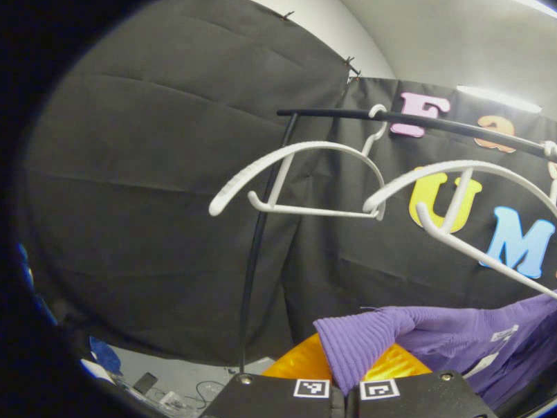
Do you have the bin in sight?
no
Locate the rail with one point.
471,129
